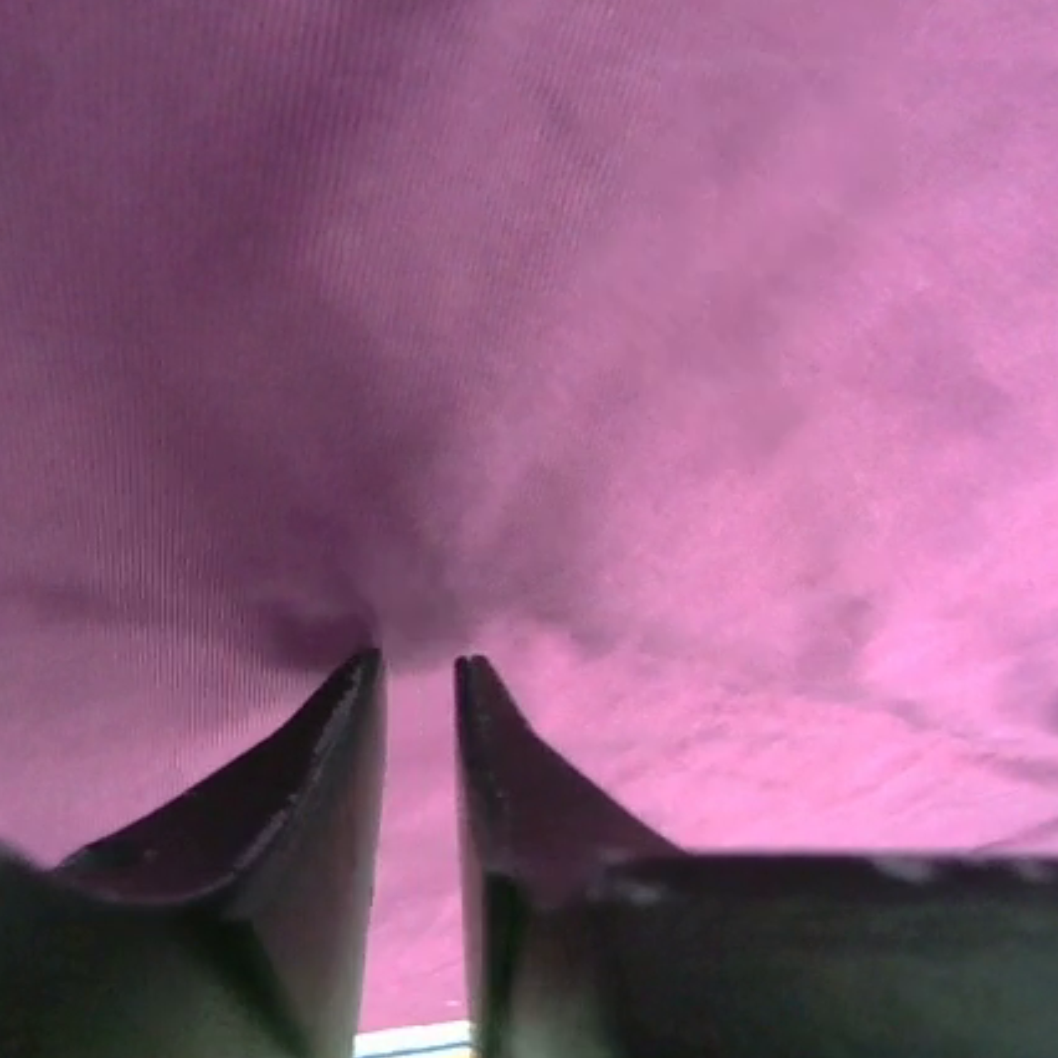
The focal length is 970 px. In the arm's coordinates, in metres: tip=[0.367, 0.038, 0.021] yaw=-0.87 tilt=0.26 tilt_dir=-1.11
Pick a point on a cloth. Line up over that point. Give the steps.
Cloth: pixel (728, 343)
Going straight down, the gripper lands at: (411, 628)
Offset right in the image ≈ 0.040 m
Offset up in the image ≈ 0.051 m
Image right, in the arm's axes = (cos(yaw), sin(yaw)) = (cos(-0.87), sin(-0.87)) = (0.645, -0.764)
Image up, in the arm's axes = (-sin(yaw), cos(yaw)) = (0.764, 0.645)
Move = offset right · image right + offset up · image up = 0.040 · (0.645, -0.764) + 0.051 · (0.764, 0.645) = (0.065, 0.002) m
New position = tip + move = (0.367, 0.038) + (0.065, 0.002) = (0.432, 0.040) m
Length of the move = √(0.065² + 0.002²) = 0.065 m
Lined up already (within 0.02 m)? 0.065 ≥ 0.02, so no
